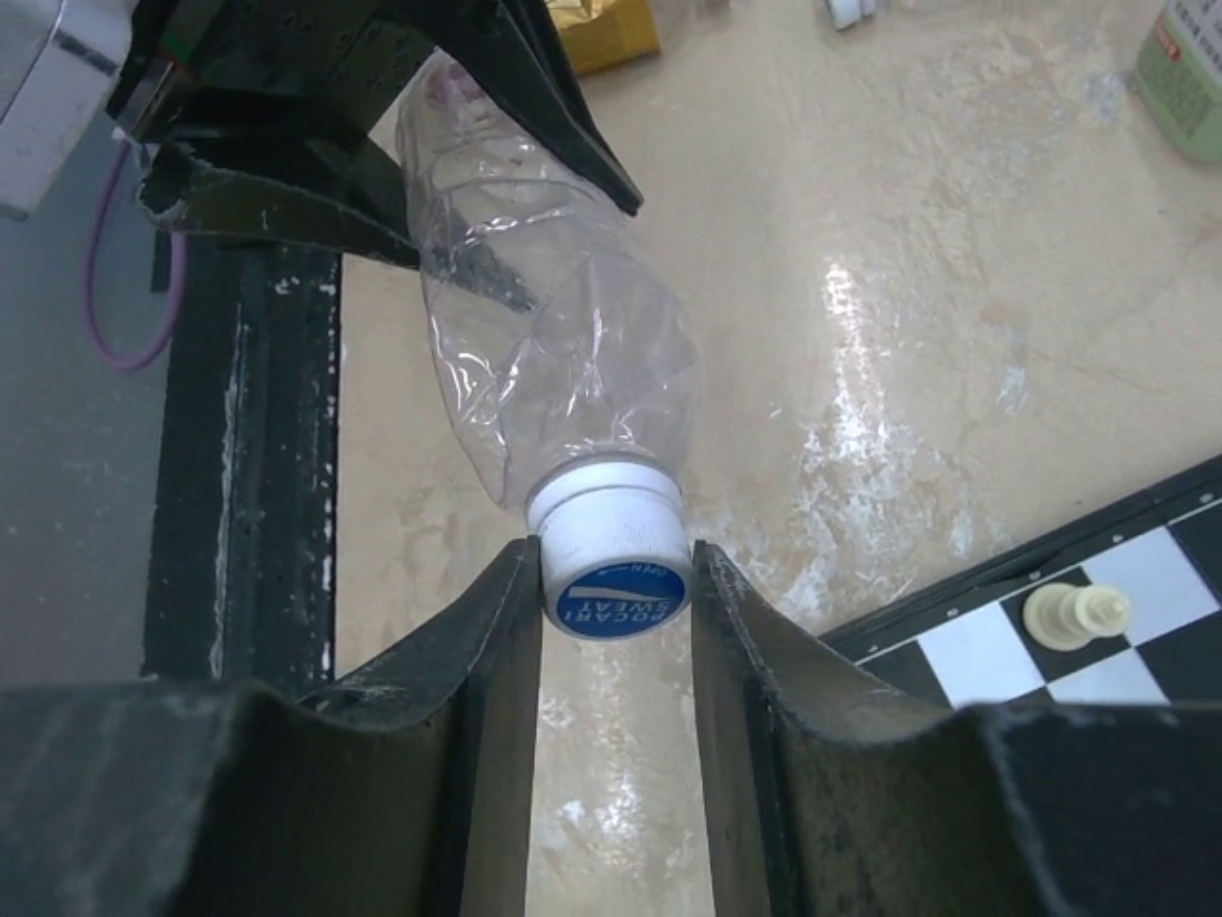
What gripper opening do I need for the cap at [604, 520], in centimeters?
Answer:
2.7 centimeters
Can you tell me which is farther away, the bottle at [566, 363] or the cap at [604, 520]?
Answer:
The bottle
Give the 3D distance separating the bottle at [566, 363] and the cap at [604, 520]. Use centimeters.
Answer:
3.9 centimeters
